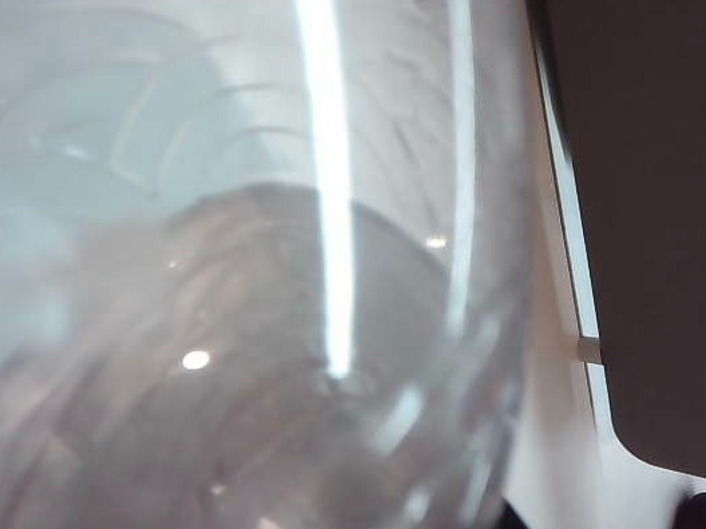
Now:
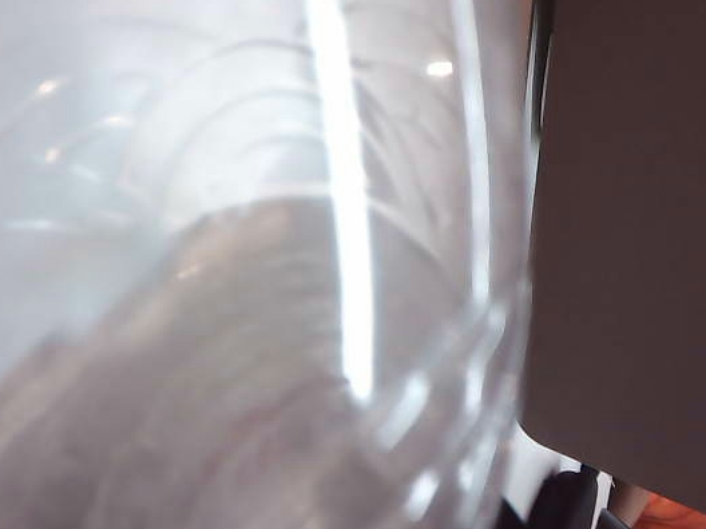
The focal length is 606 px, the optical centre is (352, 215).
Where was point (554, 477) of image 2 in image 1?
[689, 500]
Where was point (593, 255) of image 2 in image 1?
[652, 258]
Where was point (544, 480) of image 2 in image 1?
[679, 503]
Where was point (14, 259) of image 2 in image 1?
[88, 355]
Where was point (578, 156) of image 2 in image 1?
[611, 165]
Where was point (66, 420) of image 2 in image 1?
[154, 491]
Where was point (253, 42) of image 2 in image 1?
[263, 131]
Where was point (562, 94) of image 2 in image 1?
[579, 109]
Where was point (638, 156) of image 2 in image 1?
[669, 152]
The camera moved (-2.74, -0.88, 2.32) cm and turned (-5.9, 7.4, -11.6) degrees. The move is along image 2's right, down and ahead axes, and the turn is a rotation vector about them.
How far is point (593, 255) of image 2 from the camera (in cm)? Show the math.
In image 1: (652, 258)
Lens distortion: small
Corrected for the turn = (652, 258) rotated by (5.9, -7.4, 11.6) degrees = (551, 244)
Shift in x = 551 - 593 = -42 px
Pixels from centre = 551 - 352 = 199 px
Depth = (focal length * move right - pixels from centre * move ahead) / shift = (606 * (-2.74) - 199 * 2.32) / (-42) = (-1660.44 - 461.68) / (-42) = -2122.12 / (-42) = 50.5 cm
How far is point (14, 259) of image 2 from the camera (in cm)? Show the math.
In image 1: (88, 355)
Lens distortion: small
Corrected for the turn = (88, 355) rotated by (5.9, -7.4, 11.6) degrees = (-25, 232)
Shift in x = -25 - 14 = -39 px
Pixels from centre = -25 - 352 = -377 px
Depth = (focal length * move right - pixels from centre * move ahead) / shift = (606 * (-2.74) - (-377) * 2.32) / (-39) = (-1660.44 - (-874.64)) / (-39) = -785.8 / (-39) = 20.1 cm
